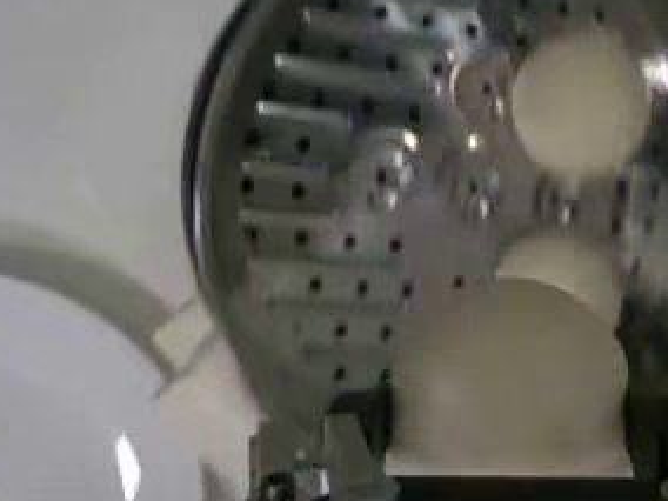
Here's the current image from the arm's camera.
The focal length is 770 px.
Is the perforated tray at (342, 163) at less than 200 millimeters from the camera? no
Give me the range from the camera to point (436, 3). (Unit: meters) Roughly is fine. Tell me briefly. The z-distance from the camera to point (436, 3) is 0.38 meters.
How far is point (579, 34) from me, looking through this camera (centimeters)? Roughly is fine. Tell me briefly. The camera sees point (579, 34) at a depth of 40 centimeters.
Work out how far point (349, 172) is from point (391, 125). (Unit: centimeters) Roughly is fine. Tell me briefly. Point (391, 125) lies at a distance from point (349, 172) of about 3 centimeters.
